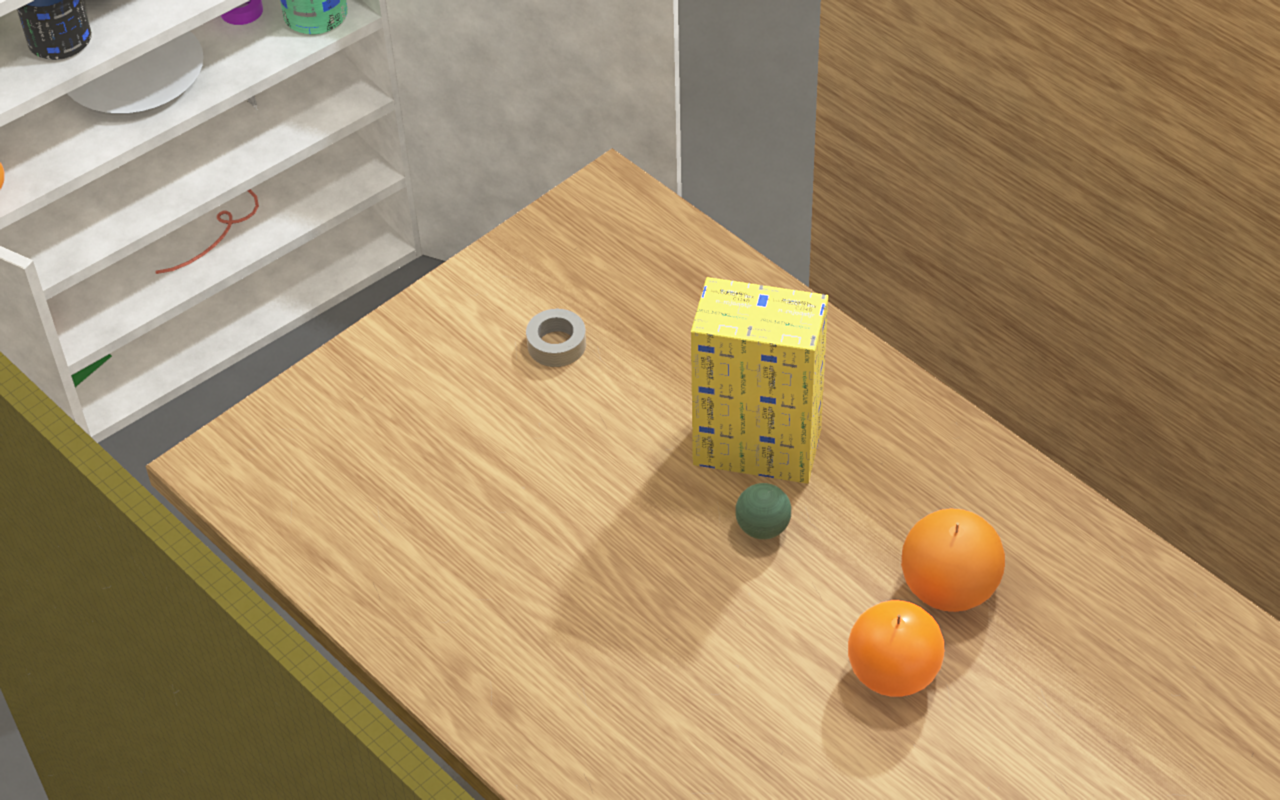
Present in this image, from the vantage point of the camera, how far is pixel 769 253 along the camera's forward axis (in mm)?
3428

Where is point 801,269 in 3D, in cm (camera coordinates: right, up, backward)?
(23.8, 19.2, -340.5)

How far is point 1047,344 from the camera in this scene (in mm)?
2403

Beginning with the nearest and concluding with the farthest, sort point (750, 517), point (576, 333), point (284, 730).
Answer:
point (284, 730) < point (750, 517) < point (576, 333)

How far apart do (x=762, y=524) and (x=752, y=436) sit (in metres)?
0.080

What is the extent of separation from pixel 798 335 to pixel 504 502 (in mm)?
300

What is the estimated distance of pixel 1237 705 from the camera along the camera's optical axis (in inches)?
70.79

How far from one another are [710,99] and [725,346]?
73.17 inches

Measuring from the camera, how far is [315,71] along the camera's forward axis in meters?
3.243

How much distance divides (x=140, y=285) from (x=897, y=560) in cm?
160.3

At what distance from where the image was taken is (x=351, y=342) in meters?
2.067

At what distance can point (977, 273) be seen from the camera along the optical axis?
2.425 meters

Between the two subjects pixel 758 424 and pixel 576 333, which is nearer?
pixel 758 424

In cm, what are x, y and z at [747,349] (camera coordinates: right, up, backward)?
(8.5, 4.0, -183.7)

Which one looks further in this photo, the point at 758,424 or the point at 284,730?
the point at 758,424

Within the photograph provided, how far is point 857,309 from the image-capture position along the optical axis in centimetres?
263.9

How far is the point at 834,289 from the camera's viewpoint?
104.39 inches

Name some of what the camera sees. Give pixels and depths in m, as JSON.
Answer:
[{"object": "ball", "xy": [763, 511], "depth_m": 1.880}]
